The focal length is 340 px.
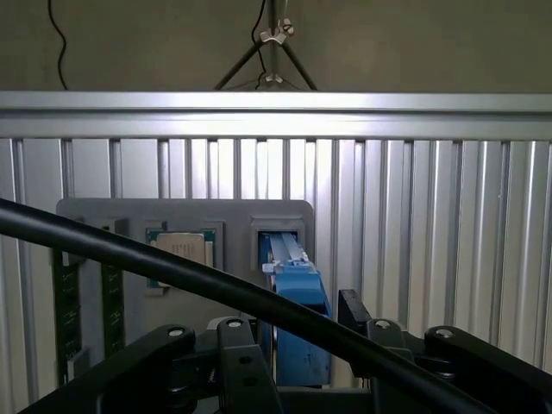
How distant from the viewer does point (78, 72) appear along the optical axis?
43.44 inches

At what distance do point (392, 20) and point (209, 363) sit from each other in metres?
1.30

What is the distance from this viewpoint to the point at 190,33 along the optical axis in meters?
1.11

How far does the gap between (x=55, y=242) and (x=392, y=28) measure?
129.6 cm

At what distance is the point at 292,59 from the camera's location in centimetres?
78.2

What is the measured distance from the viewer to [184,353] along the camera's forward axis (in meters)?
0.10

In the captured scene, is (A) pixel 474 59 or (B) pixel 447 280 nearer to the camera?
(B) pixel 447 280

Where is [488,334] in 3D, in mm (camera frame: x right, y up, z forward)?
(182, -106, 288)

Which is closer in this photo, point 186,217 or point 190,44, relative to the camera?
point 186,217

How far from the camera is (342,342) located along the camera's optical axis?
0.08 m

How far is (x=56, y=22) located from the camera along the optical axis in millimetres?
1099

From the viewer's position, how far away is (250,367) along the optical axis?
8.0 cm

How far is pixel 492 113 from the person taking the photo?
27.7 cm

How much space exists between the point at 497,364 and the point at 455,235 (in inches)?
8.73

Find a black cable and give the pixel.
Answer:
[128, 254]

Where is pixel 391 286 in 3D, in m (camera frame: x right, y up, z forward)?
(0.097, -0.064, 0.284)

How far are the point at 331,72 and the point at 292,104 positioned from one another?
0.94m

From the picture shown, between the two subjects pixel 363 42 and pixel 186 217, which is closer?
pixel 186 217
